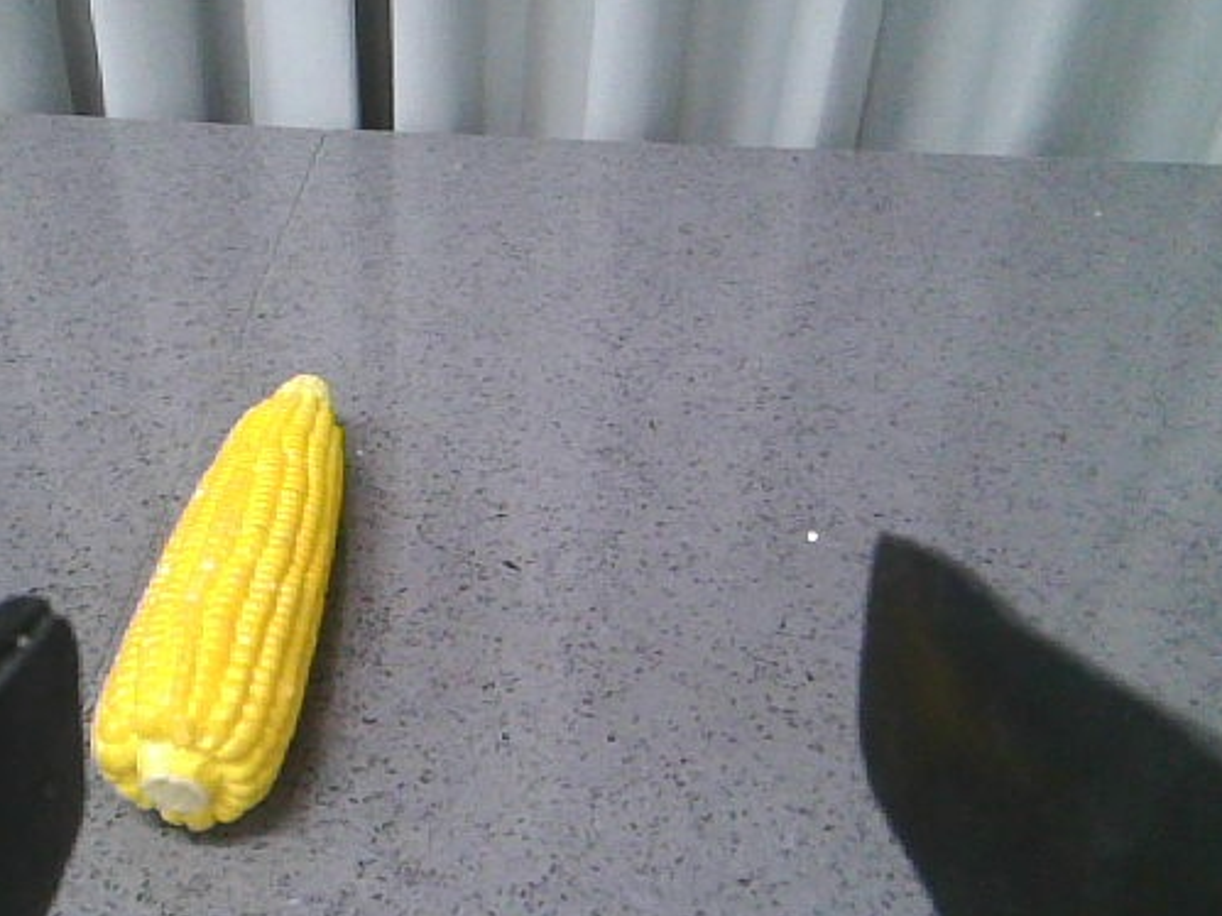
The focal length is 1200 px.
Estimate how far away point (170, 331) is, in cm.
52.5
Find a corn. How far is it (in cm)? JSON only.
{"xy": [236, 596], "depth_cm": 32.9}
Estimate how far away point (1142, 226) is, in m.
0.622
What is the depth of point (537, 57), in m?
0.703
